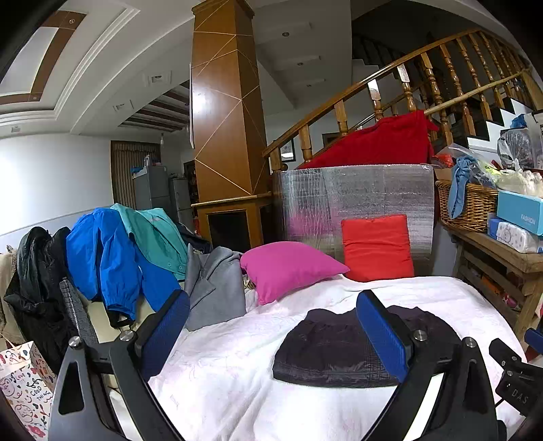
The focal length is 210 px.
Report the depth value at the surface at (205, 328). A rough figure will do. 71 cm
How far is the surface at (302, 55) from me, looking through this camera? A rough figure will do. 229 cm
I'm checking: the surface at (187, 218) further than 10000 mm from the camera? no
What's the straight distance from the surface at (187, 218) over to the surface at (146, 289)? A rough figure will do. 450 cm
